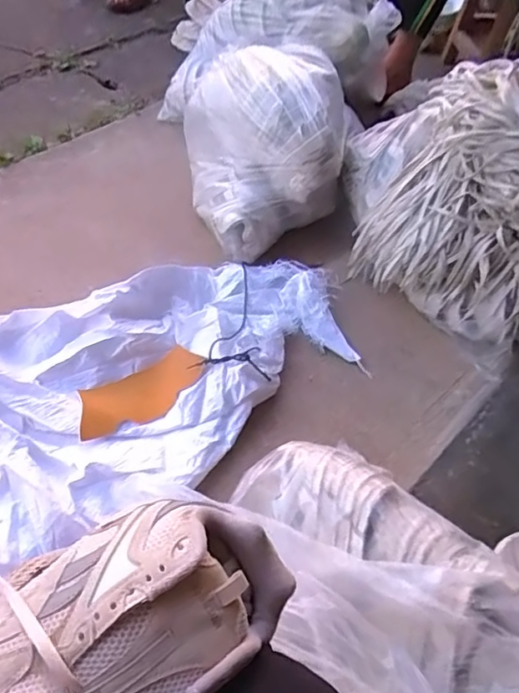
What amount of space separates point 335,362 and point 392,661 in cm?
55.1

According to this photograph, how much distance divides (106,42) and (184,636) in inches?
87.68

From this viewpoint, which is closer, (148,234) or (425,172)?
(425,172)

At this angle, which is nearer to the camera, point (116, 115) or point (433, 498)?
point (433, 498)

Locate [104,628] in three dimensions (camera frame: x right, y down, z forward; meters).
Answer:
(-0.086, 0.157, 0.282)

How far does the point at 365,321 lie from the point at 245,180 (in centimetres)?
38.2

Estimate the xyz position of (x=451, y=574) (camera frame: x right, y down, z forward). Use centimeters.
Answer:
(20.5, 25.4, 62.7)

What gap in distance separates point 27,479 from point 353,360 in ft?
2.026

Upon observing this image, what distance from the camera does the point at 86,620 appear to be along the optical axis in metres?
0.286

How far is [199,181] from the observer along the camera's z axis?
127.1 cm

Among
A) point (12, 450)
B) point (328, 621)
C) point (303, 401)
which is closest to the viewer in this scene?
point (328, 621)

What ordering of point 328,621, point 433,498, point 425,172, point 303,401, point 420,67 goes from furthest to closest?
point 420,67, point 425,172, point 303,401, point 433,498, point 328,621

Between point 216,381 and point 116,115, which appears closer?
point 216,381

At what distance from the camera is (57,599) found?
0.304 meters

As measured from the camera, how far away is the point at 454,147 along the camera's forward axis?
3.613 ft

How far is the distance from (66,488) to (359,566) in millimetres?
414

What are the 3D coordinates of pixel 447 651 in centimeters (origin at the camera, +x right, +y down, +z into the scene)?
(19.7, 33.1, 60.6)

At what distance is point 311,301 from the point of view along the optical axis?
3.569 feet

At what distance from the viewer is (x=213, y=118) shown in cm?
125.1

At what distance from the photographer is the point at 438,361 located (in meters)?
1.102

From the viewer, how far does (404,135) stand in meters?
1.196

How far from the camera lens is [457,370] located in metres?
1.092

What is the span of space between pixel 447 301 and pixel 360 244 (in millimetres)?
202
